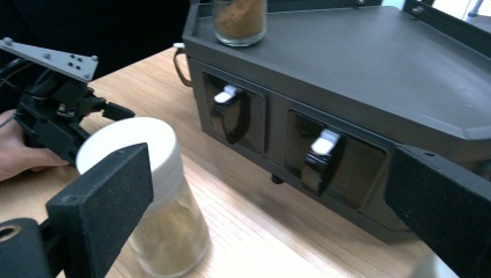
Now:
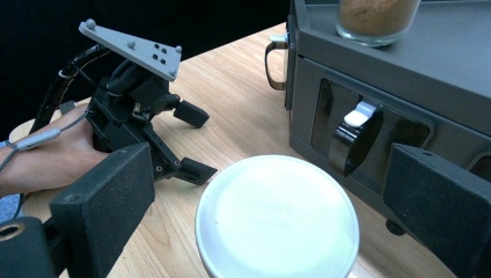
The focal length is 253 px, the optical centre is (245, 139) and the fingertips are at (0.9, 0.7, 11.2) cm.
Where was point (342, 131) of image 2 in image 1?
[217, 108]
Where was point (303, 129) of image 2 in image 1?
[204, 114]
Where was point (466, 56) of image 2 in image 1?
[299, 49]
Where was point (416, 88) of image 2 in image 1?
[254, 71]
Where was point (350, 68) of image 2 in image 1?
[219, 62]
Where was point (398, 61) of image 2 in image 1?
[244, 54]
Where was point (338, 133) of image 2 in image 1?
[215, 110]
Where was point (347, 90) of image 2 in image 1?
[218, 79]
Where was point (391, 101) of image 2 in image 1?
[244, 82]
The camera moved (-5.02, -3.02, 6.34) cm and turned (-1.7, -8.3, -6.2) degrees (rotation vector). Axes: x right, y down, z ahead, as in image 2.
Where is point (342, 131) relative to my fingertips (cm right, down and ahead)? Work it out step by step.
Same point in image 1: (217, 108)
Lens distortion: small
Corrected for the turn = (217, 108) rotated by (1.7, 8.3, 6.2) degrees = (258, 100)
Shift in x = 258 − 342 = -84 px
Pixels from centre = 258 − 245 = 13 px
Depth = (focal length × move right − pixels from centre × move ahead) ÷ shift = (253 × (-5.02) − 13 × 6.34) ÷ (-84) = (-1270.06 − 82.42) ÷ (-84) = -1352.48 ÷ (-84) = 16.1 cm
Right of the camera = (x − centre x) × depth ÷ focal length = (342 − 245) × 16.1 ÷ 253 = 6.2 cm
Down from the camera = (y − centre y) × depth ÷ focal length = (131 − 139) × 16.1 ÷ 253 = -0.5 cm
From the fingertips = (right, down, depth) − fingertips = (6.2, -0.5, 16.1) − (0.9, 0.7, 11.2) = (5.3, -1.2, 4.9) cm
Would the fingertips close on that exact spot? no
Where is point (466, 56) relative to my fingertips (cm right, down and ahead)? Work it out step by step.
Same point in image 1: (299, 49)
Lens distortion: small
Corrected for the turn = (299, 49) rotated by (1.7, 8.3, 6.2) degrees = (350, 45)
Shift in x = 350 − 466 = -116 px
Pixels from centre = 350 − 245 = 105 px
Depth = (focal length × move right − pixels from centre × move ahead) ÷ shift = (253 × (-5.02) − 105 × 6.34) ÷ (-116) = (-1270.06 − 665.7) ÷ (-116) = -1935.76 ÷ (-116) = 16.7 cm
Right of the camera = (x − centre x) × depth ÷ focal length = (466 − 245) × 16.7 ÷ 253 = 14.6 cm
Down from the camera = (y − centre y) × depth ÷ focal length = (56 − 139) × 16.7 ÷ 253 = -5.5 cm
From the fingertips = (right, down, depth) − fingertips = (14.6, -5.5, 16.7) − (0.9, 0.7, 11.2) = (13.7, -6.2, 5.5) cm
Would the fingertips close on that exact spot? no
